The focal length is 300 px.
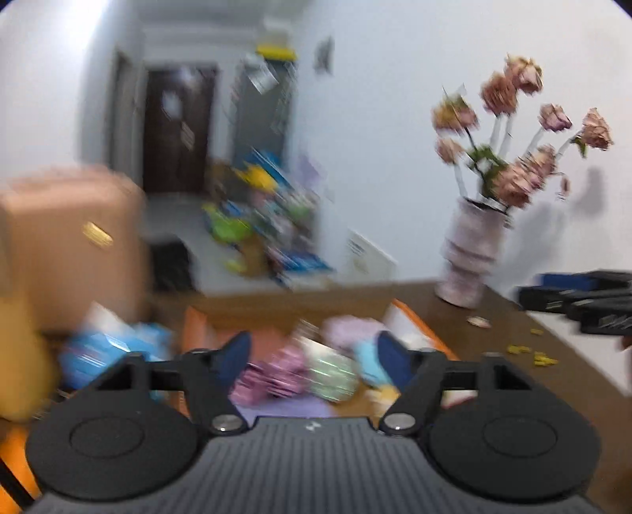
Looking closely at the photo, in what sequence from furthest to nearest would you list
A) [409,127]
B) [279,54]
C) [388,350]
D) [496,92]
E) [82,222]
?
[279,54] → [409,127] → [496,92] → [82,222] → [388,350]

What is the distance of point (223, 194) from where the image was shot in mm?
3419

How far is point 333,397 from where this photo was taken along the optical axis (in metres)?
0.337

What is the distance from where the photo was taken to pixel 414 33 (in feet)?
3.107

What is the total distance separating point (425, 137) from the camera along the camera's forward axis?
1.020 metres

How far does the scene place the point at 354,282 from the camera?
62.72 inches

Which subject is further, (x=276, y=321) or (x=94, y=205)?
(x=276, y=321)

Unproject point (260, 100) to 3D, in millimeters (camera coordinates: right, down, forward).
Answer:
(-530, -1590, 2522)

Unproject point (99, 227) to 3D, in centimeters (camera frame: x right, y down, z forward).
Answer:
(-28.7, -4.9, 31.4)

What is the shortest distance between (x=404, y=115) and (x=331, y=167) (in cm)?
78.6

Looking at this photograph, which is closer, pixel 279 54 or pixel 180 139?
pixel 279 54

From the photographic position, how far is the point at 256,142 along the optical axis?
2.699 meters

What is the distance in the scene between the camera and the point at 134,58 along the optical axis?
2.620 m

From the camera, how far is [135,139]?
3.506 meters

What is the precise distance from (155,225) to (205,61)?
8.510ft

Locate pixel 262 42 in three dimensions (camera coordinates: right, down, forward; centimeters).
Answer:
(-62.7, -262.2, 273.6)

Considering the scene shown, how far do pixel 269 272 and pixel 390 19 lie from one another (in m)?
1.880

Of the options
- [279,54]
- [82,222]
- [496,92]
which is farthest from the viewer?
[279,54]

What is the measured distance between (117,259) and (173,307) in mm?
180

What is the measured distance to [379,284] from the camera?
0.698 metres

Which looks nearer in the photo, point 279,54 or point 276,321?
point 276,321

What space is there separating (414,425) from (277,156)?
3.007m

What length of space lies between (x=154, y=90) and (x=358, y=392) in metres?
4.702
